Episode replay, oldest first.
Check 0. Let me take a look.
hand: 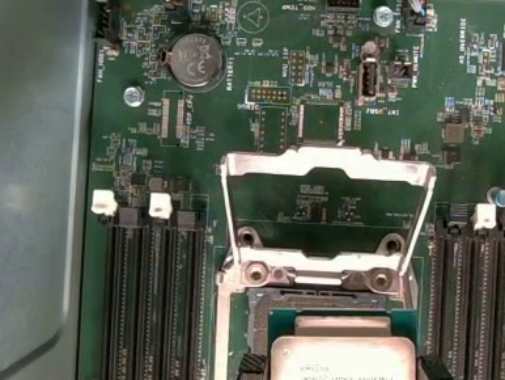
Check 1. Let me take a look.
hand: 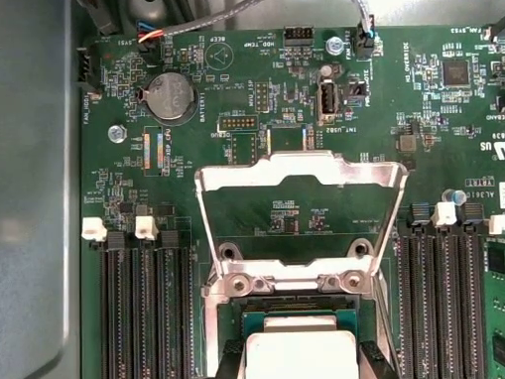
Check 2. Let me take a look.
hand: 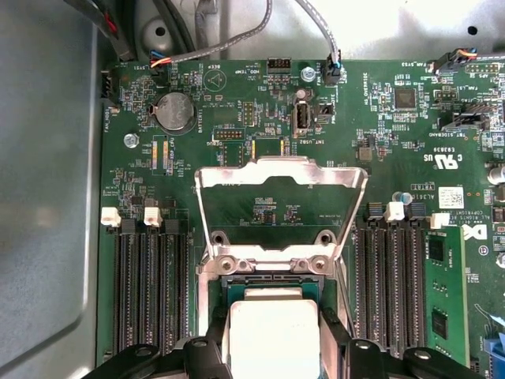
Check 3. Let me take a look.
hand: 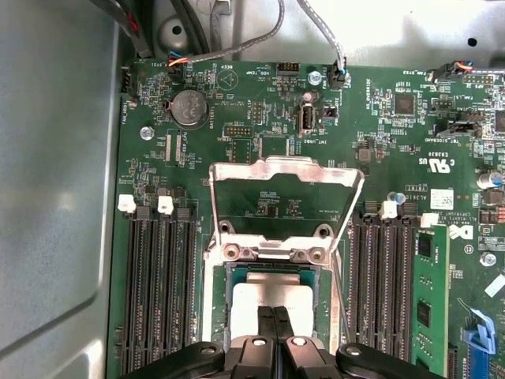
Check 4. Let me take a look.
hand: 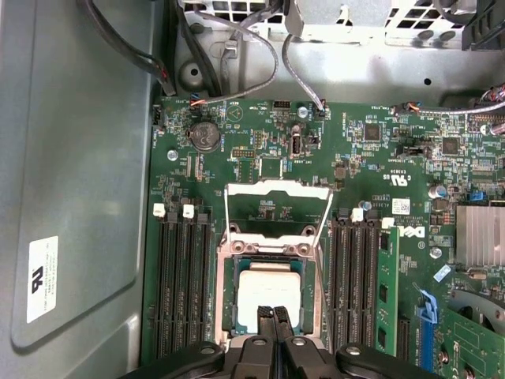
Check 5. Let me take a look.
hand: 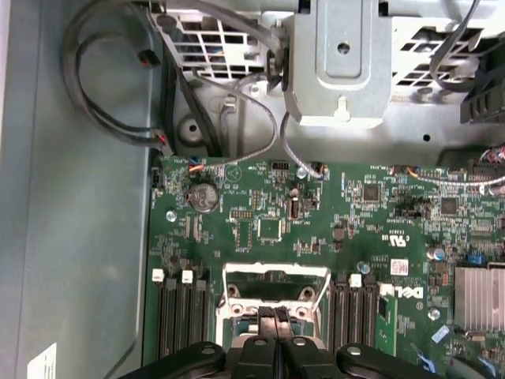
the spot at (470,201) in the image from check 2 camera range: 6 inches.
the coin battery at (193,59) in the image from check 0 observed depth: 8 inches.
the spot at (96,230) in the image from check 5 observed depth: 6 inches.
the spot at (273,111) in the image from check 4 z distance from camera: 9 inches.
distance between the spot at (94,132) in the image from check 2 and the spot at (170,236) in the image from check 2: 3 inches.
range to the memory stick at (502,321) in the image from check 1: 6 inches.
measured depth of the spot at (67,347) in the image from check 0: 8 inches.
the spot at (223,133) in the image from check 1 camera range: 7 inches.
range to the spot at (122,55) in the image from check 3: 7 inches.
